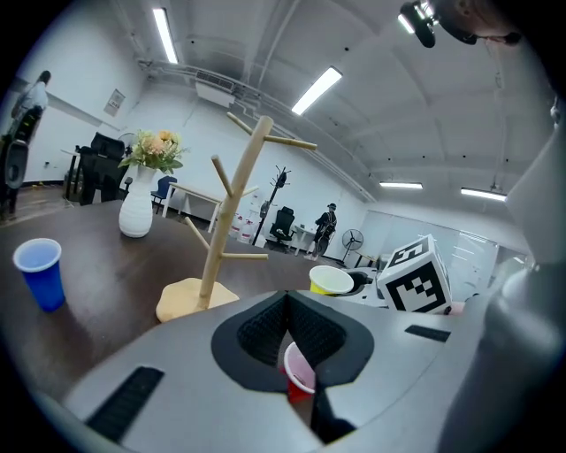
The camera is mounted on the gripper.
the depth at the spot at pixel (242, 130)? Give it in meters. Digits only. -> 2.79
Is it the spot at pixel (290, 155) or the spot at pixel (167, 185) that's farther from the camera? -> spot at pixel (290, 155)
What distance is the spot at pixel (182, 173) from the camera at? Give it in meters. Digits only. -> 2.51
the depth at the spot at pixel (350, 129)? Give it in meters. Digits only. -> 2.83
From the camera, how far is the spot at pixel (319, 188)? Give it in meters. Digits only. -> 3.88
